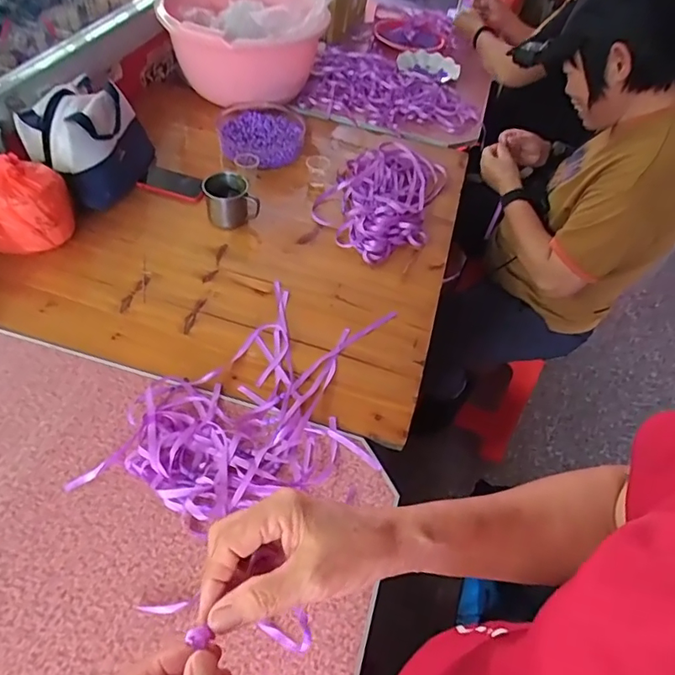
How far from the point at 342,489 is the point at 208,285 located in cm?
42.6

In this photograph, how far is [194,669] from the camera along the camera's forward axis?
0.279 metres

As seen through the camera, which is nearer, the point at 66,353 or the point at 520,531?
the point at 520,531

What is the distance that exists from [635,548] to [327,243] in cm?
84.1

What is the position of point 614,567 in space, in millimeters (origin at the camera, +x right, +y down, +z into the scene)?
(124, 103, 231)

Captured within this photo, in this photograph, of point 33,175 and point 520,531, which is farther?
point 33,175

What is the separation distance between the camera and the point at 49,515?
2.080 ft

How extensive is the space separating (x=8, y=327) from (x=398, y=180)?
78.5 cm

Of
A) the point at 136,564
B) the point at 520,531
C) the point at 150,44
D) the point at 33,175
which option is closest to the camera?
the point at 520,531

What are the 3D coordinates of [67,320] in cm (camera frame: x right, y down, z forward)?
(-43.4, -2.8, 82.9)

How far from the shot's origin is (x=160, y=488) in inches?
26.13

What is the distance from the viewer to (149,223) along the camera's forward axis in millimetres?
986

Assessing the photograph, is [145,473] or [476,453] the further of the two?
[476,453]

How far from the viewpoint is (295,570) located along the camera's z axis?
302 millimetres

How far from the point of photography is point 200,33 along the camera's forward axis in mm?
1101

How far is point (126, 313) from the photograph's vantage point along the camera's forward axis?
2.777 ft

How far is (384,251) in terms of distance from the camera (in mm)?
976

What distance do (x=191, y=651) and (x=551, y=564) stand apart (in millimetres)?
246

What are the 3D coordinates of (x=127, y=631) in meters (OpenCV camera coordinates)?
(-0.232, 0.325, 0.569)

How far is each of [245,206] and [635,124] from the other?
67.9cm

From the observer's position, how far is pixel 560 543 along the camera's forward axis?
362 millimetres

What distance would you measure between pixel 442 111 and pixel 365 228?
0.527 metres

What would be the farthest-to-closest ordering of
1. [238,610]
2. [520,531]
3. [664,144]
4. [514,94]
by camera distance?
[514,94] → [664,144] → [520,531] → [238,610]
